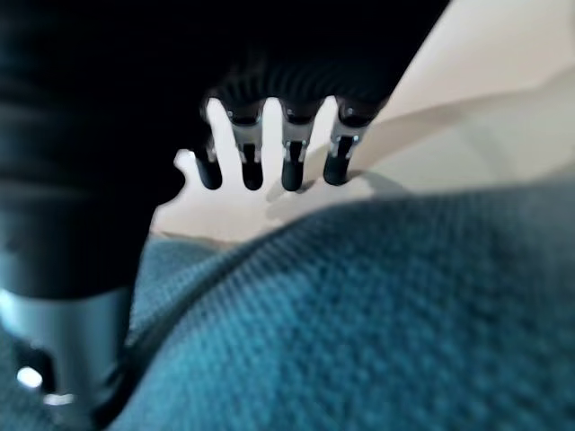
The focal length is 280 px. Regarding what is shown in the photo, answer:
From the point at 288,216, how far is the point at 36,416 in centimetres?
12.2

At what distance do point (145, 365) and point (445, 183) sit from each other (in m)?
0.136

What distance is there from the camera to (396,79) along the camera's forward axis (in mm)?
70

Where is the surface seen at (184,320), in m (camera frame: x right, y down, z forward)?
(-0.024, 0.024, 0.075)

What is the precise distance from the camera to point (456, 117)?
0.135m

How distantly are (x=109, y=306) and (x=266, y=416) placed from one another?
39mm

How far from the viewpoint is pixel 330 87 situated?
2.72 inches

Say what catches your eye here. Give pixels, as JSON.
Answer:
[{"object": "cushion", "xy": [360, 313]}]

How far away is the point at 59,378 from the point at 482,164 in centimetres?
16.5

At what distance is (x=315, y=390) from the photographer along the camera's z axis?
0.167ft

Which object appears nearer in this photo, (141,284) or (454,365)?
(454,365)

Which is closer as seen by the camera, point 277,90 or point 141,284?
point 277,90

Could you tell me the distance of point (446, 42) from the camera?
145 millimetres

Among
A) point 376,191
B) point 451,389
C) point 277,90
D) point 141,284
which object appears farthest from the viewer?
point 376,191

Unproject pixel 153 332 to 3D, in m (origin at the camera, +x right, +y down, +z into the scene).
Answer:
(-0.034, 0.029, 0.079)

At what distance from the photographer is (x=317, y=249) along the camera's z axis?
0.075 meters

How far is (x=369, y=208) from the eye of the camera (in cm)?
8.2

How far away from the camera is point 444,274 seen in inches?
2.37
